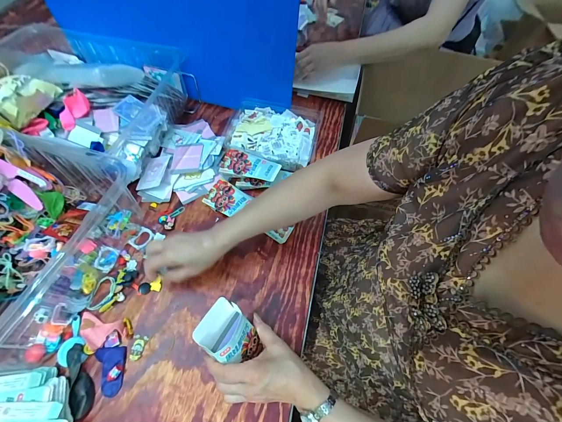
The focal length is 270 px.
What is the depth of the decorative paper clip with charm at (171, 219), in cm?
54.2
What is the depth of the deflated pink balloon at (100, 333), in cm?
43.0
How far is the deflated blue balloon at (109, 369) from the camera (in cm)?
40.3
